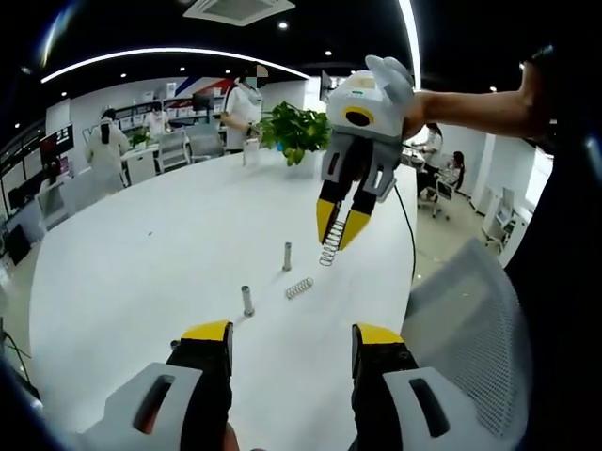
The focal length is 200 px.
I need the actual distance from the spot at (174, 123) to the loose spring seen at (298, 287), not the on-screen one. [centimetres] Number only.
Answer: 602
What's the distance from my viewpoint to the loose spring seen at (298, 287) (centimetres)? Number only.
Answer: 33
Say the depth of the spot at (419, 97). [centimetres] Number only.
Answer: 18
How far back from the lens is the spot at (132, 163) (centimetres)? Number only.
Answer: 189
